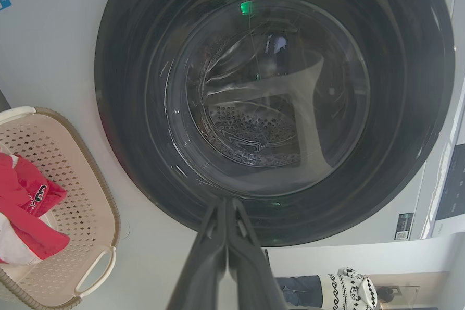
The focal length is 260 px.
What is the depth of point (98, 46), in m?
0.307
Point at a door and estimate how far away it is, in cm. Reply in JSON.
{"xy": [138, 150], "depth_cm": 37.8}
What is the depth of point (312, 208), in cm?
41.0
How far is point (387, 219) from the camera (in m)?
0.425
